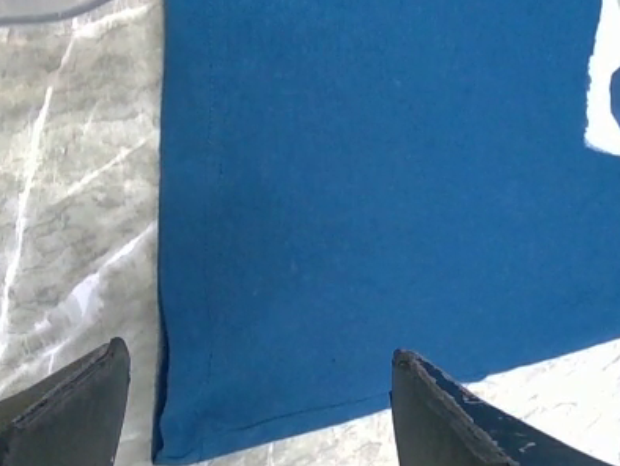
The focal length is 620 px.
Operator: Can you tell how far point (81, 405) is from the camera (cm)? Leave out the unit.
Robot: 11.2
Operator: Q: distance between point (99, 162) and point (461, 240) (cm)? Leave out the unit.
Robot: 18.9
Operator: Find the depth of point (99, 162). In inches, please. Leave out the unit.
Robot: 8.8
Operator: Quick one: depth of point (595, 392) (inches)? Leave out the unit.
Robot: 16.1
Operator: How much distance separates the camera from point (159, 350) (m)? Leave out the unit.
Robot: 0.240
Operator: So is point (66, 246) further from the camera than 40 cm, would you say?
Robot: No.
